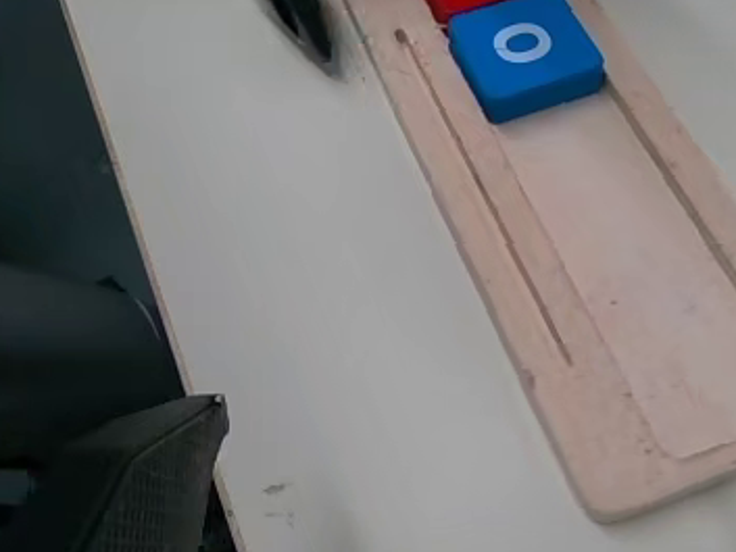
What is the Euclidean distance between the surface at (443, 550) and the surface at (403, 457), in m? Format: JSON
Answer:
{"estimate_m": 0.021}
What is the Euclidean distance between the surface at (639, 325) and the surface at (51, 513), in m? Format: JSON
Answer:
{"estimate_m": 0.133}
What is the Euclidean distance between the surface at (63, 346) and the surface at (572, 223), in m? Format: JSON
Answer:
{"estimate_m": 0.258}
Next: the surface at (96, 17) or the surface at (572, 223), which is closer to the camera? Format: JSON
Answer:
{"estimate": "surface at (572, 223)"}
